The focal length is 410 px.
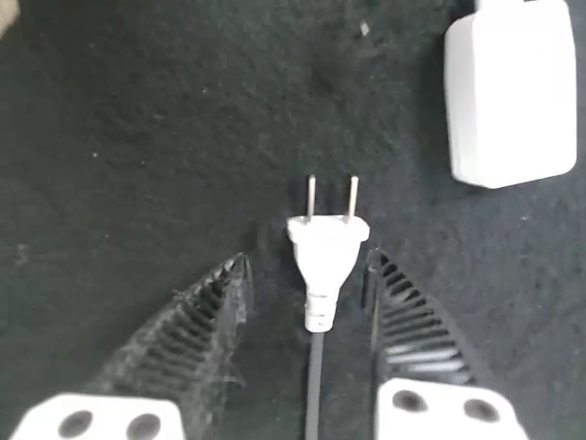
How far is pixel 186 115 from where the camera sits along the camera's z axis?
119 millimetres

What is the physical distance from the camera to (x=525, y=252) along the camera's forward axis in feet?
0.490

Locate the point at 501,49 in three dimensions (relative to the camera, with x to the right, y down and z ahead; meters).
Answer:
(0.057, -0.044, 0.112)

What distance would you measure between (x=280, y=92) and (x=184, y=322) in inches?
2.74

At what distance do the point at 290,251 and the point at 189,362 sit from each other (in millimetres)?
54

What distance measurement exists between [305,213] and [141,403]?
7.4 cm

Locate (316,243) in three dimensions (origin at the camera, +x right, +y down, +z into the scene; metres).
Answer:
(0.008, 0.009, 0.124)

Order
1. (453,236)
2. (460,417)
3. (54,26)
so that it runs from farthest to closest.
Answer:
(453,236), (54,26), (460,417)

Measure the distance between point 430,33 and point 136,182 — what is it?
9.8 cm

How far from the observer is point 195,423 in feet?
0.262

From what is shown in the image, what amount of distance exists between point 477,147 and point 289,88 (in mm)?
57

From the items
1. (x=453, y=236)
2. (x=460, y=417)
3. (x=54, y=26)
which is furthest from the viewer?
(x=453, y=236)

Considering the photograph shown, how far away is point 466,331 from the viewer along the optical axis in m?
0.152

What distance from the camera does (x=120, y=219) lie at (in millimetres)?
123

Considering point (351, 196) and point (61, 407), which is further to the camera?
point (351, 196)

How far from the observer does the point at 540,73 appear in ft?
0.375

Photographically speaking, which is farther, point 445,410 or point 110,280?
point 110,280

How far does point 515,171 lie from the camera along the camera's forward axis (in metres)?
0.120

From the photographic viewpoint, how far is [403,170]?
13.5 centimetres

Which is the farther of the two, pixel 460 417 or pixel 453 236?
pixel 453 236

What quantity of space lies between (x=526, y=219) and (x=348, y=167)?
6.8cm

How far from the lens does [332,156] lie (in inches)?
5.10

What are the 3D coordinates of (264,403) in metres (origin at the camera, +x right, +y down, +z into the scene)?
(-0.008, 0.066, 0.144)
